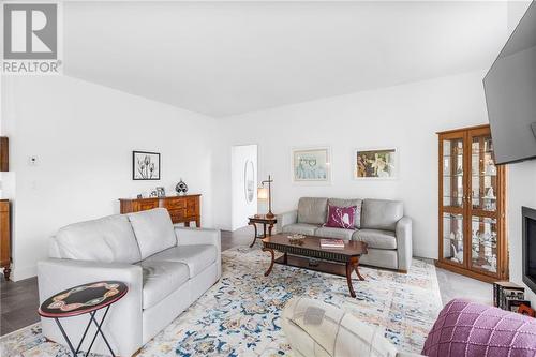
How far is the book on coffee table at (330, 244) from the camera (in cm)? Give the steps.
Endpoints: (320, 243), (344, 244)
Actual span: about 29.7 cm
Span in the image = sqrt((344 - 320)^2 + (244 - 243)^2) = 24 px
Focal length: about 240 px
Distance from the camera = focal length * actual span / span in the image = 240 * 29.7 / 24 = 297.0 cm
